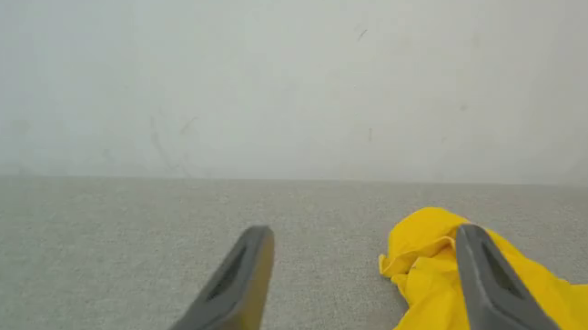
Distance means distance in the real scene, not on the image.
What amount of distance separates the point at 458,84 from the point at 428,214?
1.024 ft

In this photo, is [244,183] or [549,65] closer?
[244,183]

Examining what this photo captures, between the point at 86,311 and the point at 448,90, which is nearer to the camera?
the point at 86,311

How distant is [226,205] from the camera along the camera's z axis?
40.8 centimetres

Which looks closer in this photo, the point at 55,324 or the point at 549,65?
the point at 55,324

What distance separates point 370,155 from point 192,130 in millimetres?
229

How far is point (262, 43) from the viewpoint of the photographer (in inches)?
21.02

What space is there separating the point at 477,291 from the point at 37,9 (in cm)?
55.0

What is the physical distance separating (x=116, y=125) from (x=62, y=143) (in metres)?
0.065

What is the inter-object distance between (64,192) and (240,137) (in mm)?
217

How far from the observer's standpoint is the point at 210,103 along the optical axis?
567mm

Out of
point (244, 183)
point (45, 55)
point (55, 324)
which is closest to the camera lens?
point (55, 324)

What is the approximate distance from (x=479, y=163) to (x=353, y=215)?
32.1 cm

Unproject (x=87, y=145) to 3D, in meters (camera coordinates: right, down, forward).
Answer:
(-0.240, -0.023, 0.587)

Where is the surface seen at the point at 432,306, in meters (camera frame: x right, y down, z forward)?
(0.077, 0.080, 0.243)

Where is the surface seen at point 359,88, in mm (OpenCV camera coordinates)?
(83, -96, 565)

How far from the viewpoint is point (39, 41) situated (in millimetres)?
526

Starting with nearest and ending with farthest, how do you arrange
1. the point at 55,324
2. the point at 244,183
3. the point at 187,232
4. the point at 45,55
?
the point at 55,324 → the point at 187,232 → the point at 244,183 → the point at 45,55

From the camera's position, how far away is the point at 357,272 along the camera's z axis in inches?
12.57

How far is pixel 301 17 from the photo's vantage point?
0.520m

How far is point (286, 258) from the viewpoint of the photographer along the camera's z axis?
0.334 metres

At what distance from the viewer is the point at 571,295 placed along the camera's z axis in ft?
0.912

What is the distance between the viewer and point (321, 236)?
0.361 m
